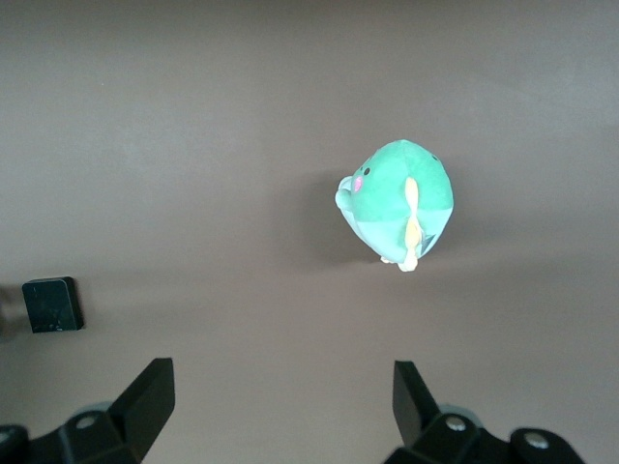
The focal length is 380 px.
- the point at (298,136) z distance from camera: 20.7 inches
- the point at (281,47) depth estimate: 19.9 inches
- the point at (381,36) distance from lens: 19.7 inches
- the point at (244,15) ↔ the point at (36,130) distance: 13.5 inches
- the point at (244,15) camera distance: 19.8 inches
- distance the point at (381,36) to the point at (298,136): 6.8 inches
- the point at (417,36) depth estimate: 19.6 inches
